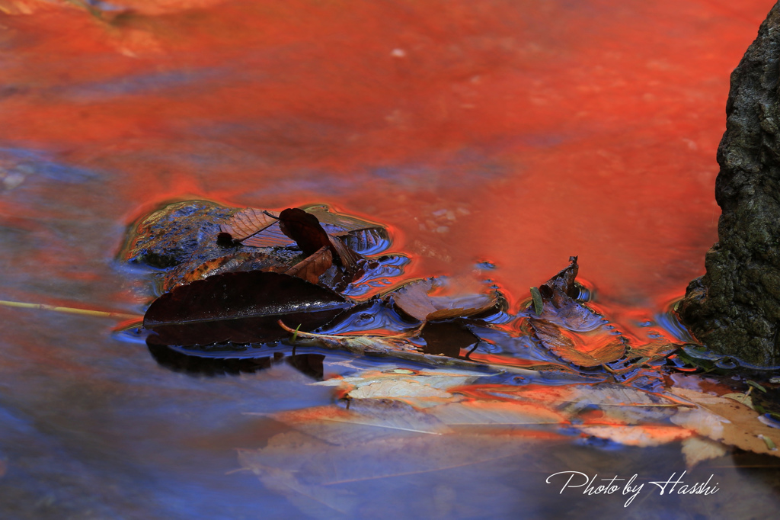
How far is the large dark submerged leaf @ 240,309 from where the picture was taken? Round it.
36 cm.
Compute the real length of the large dark submerged leaf @ 240,309. Round it.
8 cm.
